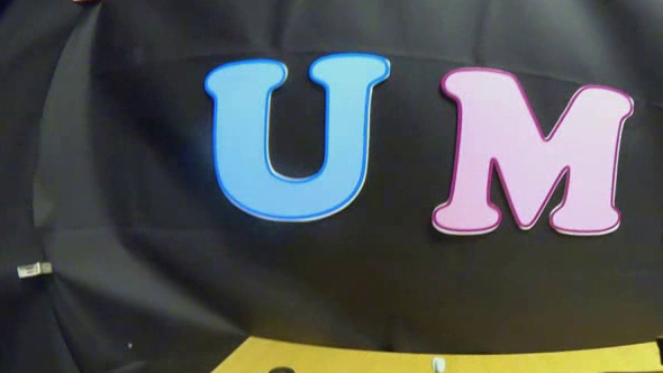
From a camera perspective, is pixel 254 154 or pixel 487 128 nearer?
pixel 487 128

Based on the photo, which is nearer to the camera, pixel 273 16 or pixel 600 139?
pixel 600 139

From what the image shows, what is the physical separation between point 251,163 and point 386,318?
1.367ft

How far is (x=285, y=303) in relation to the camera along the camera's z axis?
0.705 meters

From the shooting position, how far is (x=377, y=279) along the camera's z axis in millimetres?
641

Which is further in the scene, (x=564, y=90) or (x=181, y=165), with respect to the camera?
(x=181, y=165)

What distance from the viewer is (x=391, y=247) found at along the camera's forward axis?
621 mm

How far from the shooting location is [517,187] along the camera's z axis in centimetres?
54.0

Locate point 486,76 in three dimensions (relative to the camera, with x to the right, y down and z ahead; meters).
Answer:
(0.238, -0.213, 0.532)

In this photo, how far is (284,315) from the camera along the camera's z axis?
71.8cm

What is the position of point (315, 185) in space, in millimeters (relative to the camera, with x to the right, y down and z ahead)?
(-29, -1, 624)

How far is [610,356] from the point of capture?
500mm

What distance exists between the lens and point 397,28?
563 mm

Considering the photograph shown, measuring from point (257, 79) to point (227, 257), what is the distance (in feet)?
1.260

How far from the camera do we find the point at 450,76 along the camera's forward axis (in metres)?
0.547

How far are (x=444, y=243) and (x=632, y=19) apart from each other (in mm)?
625

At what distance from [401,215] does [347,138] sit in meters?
0.173

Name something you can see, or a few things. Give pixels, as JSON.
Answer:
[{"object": "white toothbrush", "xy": [437, 369]}]
